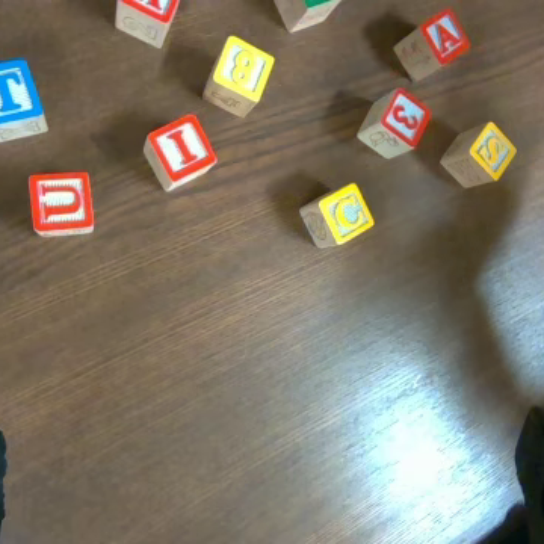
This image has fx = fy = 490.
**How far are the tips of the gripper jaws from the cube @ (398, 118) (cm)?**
27.8 centimeters

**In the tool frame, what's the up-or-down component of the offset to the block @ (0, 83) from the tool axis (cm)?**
up: 4.9 centimeters

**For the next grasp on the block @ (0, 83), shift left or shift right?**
left

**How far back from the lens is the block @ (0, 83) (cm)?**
24.9 centimeters

